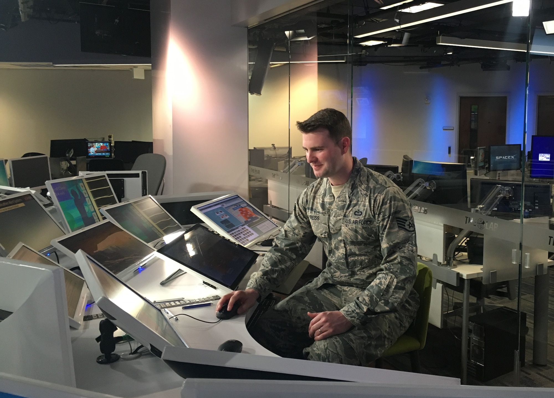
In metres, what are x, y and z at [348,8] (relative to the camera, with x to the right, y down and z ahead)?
(0.56, -1.50, 3.64)

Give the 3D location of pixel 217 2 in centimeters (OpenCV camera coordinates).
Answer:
(-60, -202, 475)

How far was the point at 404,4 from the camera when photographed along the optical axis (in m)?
3.28

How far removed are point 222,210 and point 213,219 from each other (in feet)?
0.50

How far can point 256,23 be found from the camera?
15.4ft

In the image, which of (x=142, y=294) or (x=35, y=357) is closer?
(x=35, y=357)

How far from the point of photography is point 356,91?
3.89 meters

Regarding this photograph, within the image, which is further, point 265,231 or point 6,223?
point 265,231

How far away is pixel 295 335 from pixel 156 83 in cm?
417

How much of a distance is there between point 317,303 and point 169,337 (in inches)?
37.0

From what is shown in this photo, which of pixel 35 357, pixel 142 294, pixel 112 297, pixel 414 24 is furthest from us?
pixel 414 24

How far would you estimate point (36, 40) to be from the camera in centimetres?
852

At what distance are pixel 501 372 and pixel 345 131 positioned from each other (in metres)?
1.79

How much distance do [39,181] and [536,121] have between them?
165 inches

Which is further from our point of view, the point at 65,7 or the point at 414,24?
the point at 65,7

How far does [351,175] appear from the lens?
216 centimetres

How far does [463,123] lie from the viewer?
10.2 feet

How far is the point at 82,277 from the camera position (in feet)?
6.41

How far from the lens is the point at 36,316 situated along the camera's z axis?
806 mm

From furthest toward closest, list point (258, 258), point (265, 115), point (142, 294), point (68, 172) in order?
1. point (68, 172)
2. point (265, 115)
3. point (258, 258)
4. point (142, 294)

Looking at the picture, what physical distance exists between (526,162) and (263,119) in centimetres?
286

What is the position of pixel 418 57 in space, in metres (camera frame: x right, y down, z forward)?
(1.04, -1.04, 3.41)

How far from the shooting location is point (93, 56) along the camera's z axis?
29.3 ft
